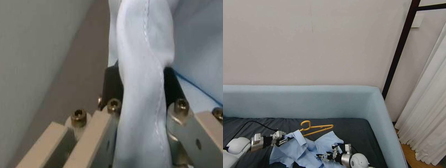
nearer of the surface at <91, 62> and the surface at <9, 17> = The surface at <9, 17>
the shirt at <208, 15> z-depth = 15.5 cm
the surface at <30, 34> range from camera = 48.6 cm
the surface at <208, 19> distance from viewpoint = 15.7 cm
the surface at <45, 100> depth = 54.1 cm
